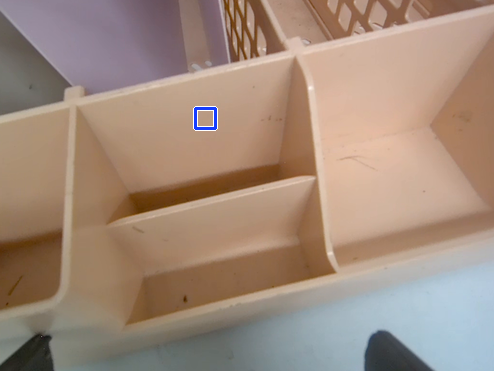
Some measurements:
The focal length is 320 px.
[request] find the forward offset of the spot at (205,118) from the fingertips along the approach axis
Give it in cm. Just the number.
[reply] 5
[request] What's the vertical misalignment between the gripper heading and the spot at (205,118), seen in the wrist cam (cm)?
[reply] up 5
